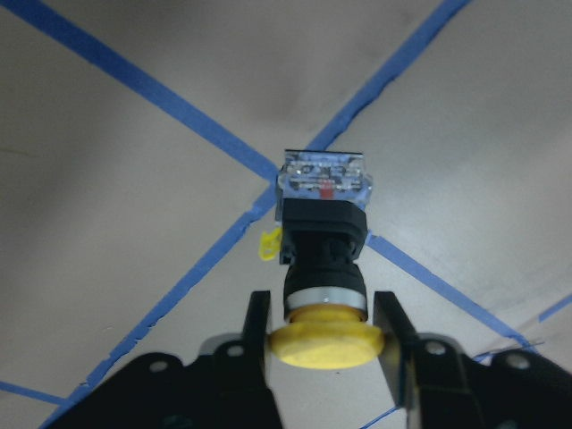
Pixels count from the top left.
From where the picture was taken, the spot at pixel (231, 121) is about 194 millimeters away.
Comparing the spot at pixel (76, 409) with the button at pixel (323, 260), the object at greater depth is the button at pixel (323, 260).
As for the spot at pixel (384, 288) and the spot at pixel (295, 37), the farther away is the spot at pixel (384, 288).
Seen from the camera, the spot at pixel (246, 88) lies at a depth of 186 millimeters.
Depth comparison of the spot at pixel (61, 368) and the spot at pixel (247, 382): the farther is the spot at pixel (61, 368).
